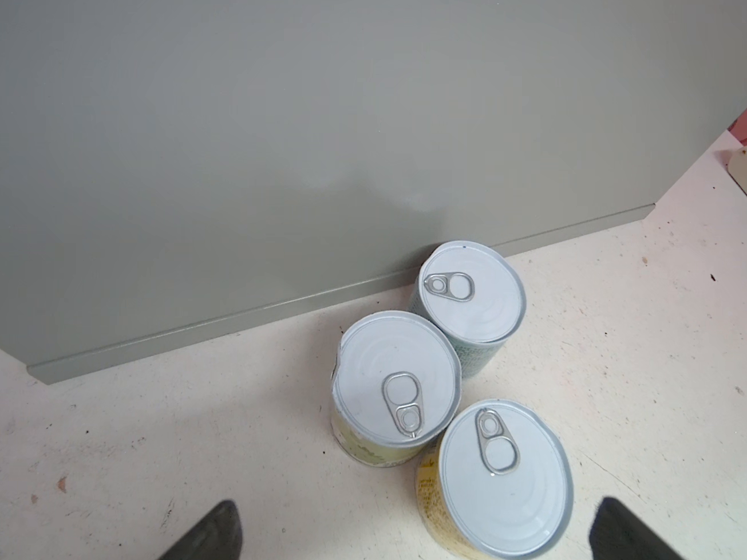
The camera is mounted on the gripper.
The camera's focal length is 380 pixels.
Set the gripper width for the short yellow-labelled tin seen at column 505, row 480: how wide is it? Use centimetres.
8.8
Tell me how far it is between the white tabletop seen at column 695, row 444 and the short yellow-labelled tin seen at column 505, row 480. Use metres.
0.204
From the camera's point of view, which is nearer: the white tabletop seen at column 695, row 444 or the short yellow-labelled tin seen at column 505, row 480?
short yellow-labelled tin
